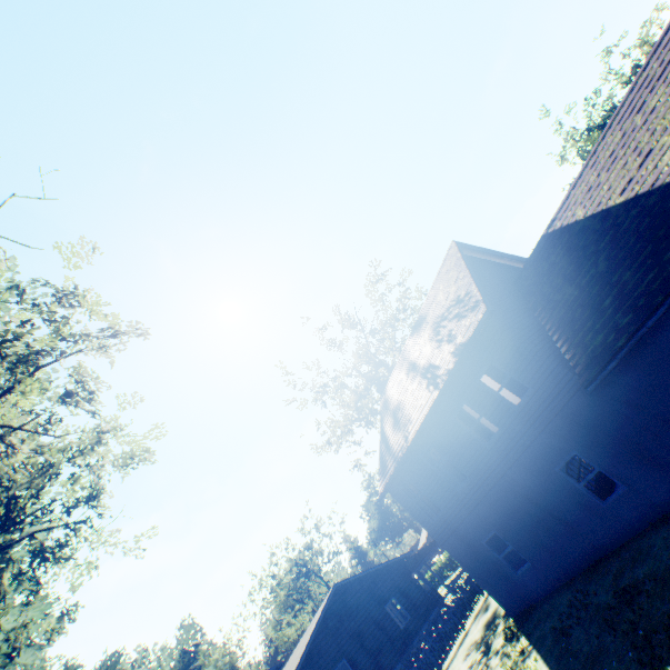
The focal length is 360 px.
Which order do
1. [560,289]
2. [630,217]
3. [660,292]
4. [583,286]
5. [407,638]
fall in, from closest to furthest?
[660,292] < [630,217] < [583,286] < [560,289] < [407,638]

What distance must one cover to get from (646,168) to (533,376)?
6.67 metres

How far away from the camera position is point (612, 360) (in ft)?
31.0

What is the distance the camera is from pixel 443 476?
14.8 meters

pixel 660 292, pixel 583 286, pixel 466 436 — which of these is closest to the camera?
pixel 660 292

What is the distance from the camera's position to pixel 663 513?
31.4ft

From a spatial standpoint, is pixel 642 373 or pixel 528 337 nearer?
pixel 642 373

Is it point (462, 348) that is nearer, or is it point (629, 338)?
point (629, 338)

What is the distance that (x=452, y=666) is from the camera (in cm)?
1631

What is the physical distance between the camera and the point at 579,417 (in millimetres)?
10511

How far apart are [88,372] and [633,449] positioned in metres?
17.2

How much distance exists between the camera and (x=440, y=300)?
16.5 meters

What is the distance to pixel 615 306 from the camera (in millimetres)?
9725

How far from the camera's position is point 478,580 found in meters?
14.8

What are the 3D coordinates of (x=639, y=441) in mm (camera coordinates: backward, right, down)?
(-9592, 8423, 2954)

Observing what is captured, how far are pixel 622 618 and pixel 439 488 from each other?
7.38 metres

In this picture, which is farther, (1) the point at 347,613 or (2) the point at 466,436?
(1) the point at 347,613

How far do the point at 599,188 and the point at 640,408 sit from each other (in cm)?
731

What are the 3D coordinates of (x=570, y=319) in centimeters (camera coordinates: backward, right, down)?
(-1136, 766, -49)

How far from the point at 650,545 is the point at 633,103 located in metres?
13.2

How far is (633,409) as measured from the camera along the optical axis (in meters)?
9.51

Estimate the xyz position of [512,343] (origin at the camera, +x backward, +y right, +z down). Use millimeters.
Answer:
(-11390, 5788, 303)

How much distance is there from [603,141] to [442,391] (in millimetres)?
10339
